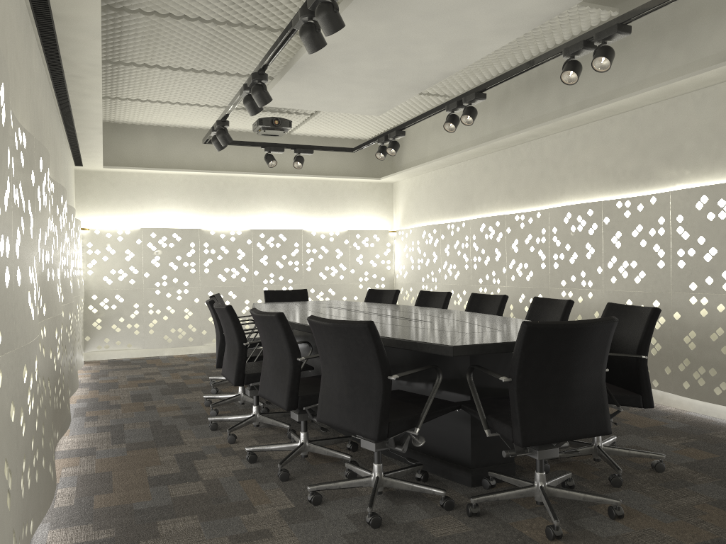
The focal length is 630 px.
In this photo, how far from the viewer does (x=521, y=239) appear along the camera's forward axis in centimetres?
549

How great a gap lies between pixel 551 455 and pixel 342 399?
0.83 metres

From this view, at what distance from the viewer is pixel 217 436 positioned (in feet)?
11.7

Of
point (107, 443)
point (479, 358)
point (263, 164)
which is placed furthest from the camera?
point (263, 164)

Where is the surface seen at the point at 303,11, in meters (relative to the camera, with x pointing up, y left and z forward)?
(1.11, 0.25, 2.67)

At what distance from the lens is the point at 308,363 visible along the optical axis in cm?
417

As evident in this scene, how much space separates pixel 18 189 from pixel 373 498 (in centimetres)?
159

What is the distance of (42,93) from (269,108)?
10.2 ft

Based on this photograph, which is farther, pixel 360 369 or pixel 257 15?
pixel 257 15

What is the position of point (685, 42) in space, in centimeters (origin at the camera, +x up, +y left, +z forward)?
(146, -205, 398)

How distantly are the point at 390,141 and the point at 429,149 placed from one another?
77.2 inches

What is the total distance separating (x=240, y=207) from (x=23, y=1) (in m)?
4.89

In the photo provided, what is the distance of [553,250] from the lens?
5.09m

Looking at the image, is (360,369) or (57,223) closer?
(360,369)

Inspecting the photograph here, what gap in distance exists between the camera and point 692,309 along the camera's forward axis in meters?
3.91

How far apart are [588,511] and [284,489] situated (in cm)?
124

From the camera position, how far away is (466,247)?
631cm

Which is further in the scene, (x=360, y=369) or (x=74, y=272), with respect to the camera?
(x=74, y=272)

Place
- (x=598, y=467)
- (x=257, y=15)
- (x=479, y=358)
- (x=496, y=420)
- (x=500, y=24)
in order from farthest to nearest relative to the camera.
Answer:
(x=257, y=15) → (x=500, y=24) → (x=598, y=467) → (x=479, y=358) → (x=496, y=420)

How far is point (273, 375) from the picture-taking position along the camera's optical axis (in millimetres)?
2977

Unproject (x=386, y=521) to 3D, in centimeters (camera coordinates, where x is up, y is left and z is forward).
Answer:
(-93, -9, 234)

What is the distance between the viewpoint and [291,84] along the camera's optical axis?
4108 millimetres

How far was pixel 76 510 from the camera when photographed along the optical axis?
2.50 metres
